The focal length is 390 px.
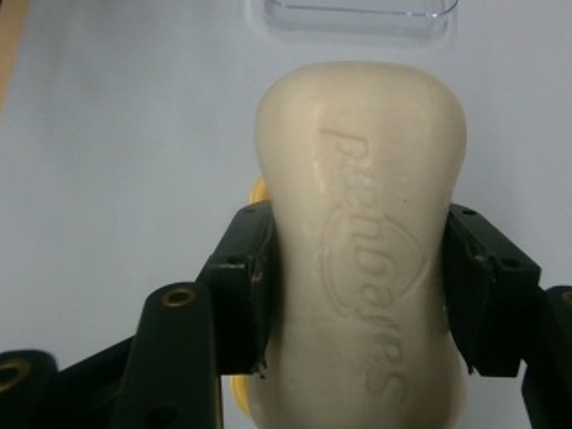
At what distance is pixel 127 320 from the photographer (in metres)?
0.228

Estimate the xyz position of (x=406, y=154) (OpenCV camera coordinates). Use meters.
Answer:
(0.022, -0.011, 0.069)

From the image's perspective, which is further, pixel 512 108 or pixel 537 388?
pixel 512 108

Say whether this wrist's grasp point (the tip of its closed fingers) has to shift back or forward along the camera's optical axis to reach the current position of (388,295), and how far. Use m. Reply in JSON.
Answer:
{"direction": "back", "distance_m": 0.037}

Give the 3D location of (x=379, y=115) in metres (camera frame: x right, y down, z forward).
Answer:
(0.017, -0.018, 0.069)

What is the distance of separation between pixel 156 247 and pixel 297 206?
0.592ft

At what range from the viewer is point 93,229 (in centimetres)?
23.7

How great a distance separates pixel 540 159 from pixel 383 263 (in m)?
0.244

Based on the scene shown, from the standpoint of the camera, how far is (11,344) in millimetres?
224

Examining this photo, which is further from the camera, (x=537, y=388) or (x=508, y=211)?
(x=508, y=211)

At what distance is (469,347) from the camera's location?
0.073m

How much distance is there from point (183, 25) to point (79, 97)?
0.268ft

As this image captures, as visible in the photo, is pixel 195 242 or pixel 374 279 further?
pixel 195 242

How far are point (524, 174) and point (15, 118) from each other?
32.9cm

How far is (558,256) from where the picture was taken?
0.790 feet

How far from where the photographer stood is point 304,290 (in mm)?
77

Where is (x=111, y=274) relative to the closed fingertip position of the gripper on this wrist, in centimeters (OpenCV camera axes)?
(-11.8, 2.8, 12.1)

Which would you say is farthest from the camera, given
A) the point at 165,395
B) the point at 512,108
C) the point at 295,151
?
the point at 512,108

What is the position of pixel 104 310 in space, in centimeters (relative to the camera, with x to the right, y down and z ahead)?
(-10.2, 5.4, 22.8)

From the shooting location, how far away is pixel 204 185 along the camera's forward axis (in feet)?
0.802

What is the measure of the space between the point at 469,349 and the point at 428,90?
51 millimetres

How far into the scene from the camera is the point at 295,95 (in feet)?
0.248

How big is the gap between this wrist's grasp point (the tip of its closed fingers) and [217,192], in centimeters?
14.6

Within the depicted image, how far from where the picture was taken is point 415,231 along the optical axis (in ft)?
0.240

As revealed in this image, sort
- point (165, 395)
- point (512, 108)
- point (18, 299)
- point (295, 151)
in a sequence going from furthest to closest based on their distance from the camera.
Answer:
point (512, 108), point (18, 299), point (295, 151), point (165, 395)

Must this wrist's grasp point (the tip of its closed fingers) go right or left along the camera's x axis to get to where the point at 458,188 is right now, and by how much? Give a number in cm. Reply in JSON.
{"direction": "right", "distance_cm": 9.6}

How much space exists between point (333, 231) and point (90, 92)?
239 mm
